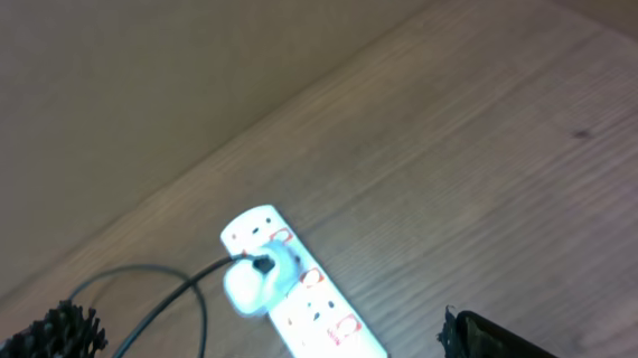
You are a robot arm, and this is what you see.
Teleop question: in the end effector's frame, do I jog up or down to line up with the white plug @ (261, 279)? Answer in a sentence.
You'd move down.
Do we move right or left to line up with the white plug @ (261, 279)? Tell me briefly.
Left, that's it.
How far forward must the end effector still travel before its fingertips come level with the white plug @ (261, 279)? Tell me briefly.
About 7.6 inches along the axis.
